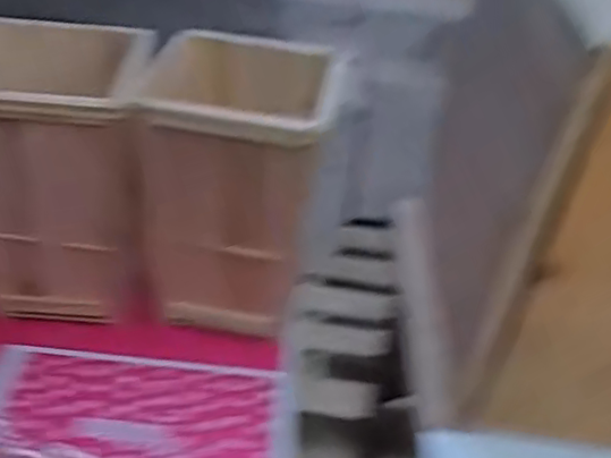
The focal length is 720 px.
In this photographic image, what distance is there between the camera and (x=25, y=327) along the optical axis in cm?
109.1

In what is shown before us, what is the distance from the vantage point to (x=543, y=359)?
605mm

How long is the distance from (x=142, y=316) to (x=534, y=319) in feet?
2.20

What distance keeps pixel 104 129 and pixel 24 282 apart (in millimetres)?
313

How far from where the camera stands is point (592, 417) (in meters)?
0.63

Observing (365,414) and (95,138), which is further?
(365,414)

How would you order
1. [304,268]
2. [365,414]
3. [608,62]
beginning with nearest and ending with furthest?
[608,62]
[365,414]
[304,268]

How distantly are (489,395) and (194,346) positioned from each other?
22.12 inches

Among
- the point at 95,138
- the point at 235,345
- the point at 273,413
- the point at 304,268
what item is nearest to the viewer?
the point at 95,138

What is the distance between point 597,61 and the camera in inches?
18.41

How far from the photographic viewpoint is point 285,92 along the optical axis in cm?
112.3

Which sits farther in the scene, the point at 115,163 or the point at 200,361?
the point at 200,361

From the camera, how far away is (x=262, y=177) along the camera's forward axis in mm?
930

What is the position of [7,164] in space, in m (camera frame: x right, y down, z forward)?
(-0.384, -0.083, 0.919)

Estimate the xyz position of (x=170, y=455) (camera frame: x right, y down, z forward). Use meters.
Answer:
(-0.175, 0.293, 0.919)

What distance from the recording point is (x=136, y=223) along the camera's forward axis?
0.98 metres

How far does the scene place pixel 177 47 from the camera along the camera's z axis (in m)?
1.03

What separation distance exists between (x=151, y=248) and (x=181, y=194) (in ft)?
0.33

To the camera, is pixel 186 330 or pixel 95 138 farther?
pixel 186 330

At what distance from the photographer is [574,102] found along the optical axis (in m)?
0.49

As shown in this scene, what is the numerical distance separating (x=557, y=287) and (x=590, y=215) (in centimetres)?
6.8

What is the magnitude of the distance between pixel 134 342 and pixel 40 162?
12.59 inches

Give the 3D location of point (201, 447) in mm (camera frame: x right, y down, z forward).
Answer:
(-137, 287, 934)
